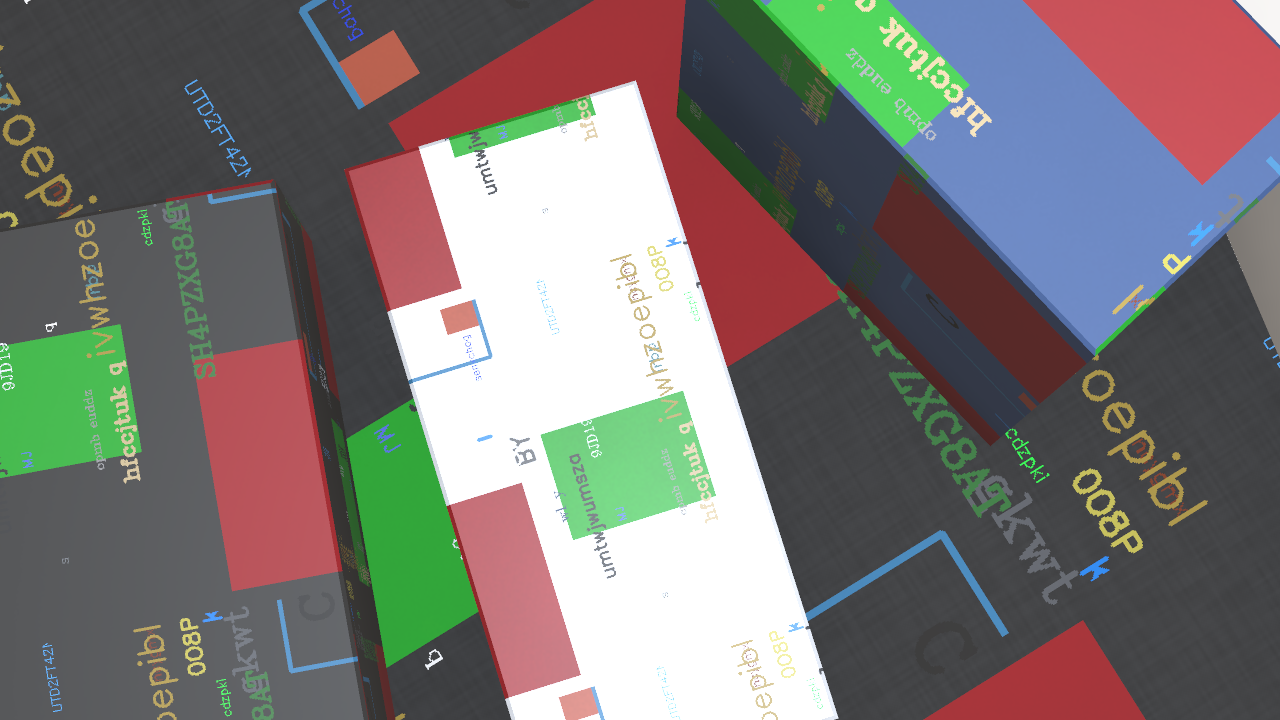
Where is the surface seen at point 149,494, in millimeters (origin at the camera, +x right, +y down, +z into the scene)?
(-95, 26, 603)

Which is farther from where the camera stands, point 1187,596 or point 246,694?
point 1187,596

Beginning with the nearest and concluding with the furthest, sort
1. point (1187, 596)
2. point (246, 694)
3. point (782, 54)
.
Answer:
point (782, 54)
point (246, 694)
point (1187, 596)

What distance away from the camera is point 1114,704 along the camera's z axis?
67.3cm

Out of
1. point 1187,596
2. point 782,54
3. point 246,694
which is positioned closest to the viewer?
point 782,54

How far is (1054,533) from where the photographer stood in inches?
26.68

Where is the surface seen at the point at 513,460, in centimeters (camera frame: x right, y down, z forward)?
(-2.5, 2.0, 60.3)

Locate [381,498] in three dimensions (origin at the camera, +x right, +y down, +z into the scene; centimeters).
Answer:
(-5.7, 3.0, 67.8)

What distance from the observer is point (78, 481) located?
23.73 inches

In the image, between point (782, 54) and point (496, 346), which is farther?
point (496, 346)

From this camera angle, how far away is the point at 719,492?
1.976 ft

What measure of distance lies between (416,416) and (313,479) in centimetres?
7.9

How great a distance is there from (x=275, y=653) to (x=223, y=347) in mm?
61

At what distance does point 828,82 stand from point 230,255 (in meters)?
0.137

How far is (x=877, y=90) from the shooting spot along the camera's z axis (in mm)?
533

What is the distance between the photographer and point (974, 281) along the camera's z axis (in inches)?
22.12

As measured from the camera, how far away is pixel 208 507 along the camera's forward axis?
0.602m

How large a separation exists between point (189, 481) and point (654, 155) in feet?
0.365

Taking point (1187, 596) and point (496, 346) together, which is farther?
point (1187, 596)

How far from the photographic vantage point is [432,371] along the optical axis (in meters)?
0.605

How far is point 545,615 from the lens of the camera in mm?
599

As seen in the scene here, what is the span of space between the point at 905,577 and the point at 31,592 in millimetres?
192

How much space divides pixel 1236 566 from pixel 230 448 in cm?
22.5
